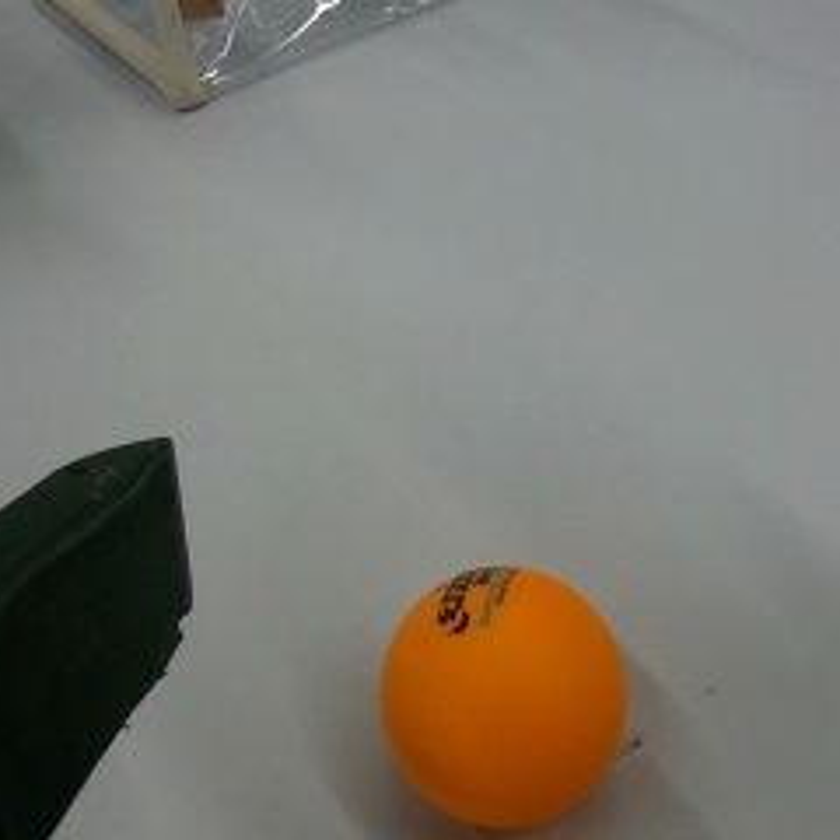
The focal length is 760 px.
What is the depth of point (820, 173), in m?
0.238
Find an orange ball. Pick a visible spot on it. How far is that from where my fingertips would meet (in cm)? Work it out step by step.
Where the fingertips would meet: at (548, 477), depth ≈ 11.2 cm
Orange ball: at (502, 670), depth ≈ 10.8 cm
Ahead = object depth − fingertip depth = 10.8 − 11.2 = -0.4 cm
Right of the fingertips ≈ -0.7 cm
Down from the fingertips ≈ 2.7 cm
Straight-line distance = √(ahead² + right² + down²) = √((-0.4)² + (-0.7)² + 2.7²) = 2.8 cm
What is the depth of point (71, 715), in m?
0.065
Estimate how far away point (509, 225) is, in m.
0.226
